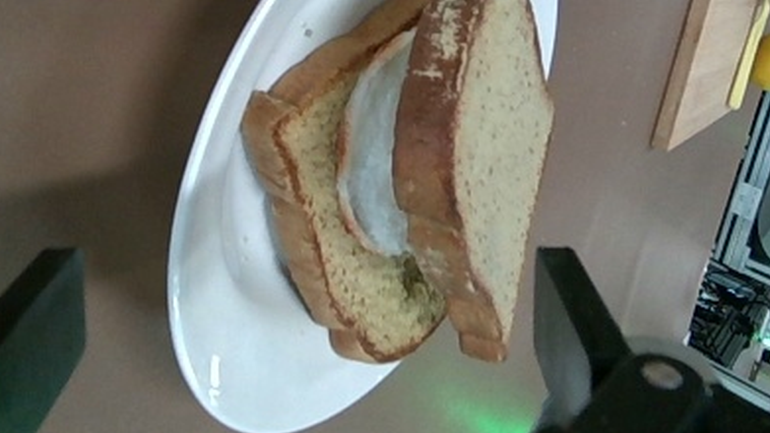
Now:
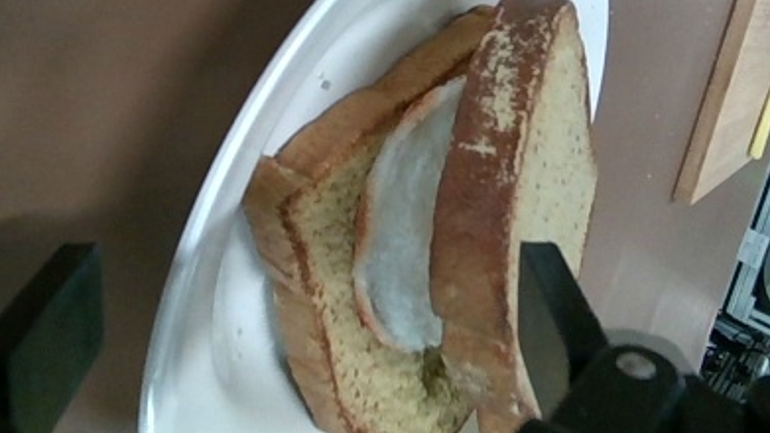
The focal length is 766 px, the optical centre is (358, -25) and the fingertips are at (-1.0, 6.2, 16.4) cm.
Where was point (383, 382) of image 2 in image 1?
[367, 282]
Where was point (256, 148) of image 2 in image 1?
[248, 83]
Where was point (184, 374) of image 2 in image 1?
[203, 275]
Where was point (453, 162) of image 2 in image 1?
[409, 85]
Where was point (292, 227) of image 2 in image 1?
[283, 146]
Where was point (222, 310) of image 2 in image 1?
[230, 221]
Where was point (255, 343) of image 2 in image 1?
[258, 249]
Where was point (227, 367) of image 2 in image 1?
[238, 267]
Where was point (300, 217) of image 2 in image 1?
[289, 138]
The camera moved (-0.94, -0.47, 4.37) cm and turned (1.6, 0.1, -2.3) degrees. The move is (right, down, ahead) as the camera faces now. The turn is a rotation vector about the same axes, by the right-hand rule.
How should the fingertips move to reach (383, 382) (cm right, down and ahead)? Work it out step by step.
Match in image 1: (367, 282)
Lens distortion: small
Corrected for the turn = (367, 282) rotated by (-1.6, -0.1, 2.3) degrees = (353, 307)
Shift in y = 307 - 382 = -75 px
Pixels from centre = 307 - (-25) = 332 px
Depth = (focal length · move down - pixels from centre · move ahead) / shift = (766 · (-0.47) - 332 · 4.37) / (-75) = (-360.02 - 1450.84) / (-75) = -1810.86 / (-75) = 24.1 cm
Right of the camera ≈ 0.8 cm
Down from the camera ≈ 13.0 cm
Offset = (right, down, depth) - fingertips = (0.8, 13.0, 24.1) - (-1.0, 6.2, 16.4) = (1.8, 6.8, 7.7) cm
Is that point where the fingertips would close? no
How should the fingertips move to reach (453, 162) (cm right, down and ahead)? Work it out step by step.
Match in image 1: (409, 85)
Lens distortion: small
Corrected for the turn = (409, 85) rotated by (-1.6, -0.1, 2.3) degrees = (403, 109)
Shift in y = 109 - 162 = -53 px
Pixels from centre = 109 - (-25) = 134 px
Depth = (focal length · move down - pixels from centre · move ahead) / shift = (766 · (-0.47) - 134 · 4.37) / (-53) = (-360.02 - 585.58) / (-53) = -945.6 / (-53) = 17.8 cm
Right of the camera = (x - centre x) · depth / focal length = (453 - 358) · 17.8 / 766 = 2.2 cm
Down from the camera = (y - centre y) · depth / focal length = (162 - (-25)) · 17.8 / 766 = 4.3 cm
Offset = (right, down, depth) - fingertips = (2.2, 4.3, 17.8) - (-1.0, 6.2, 16.4) = (3.2, -1.9, 1.4) cm
Is that point where the fingertips would close? no
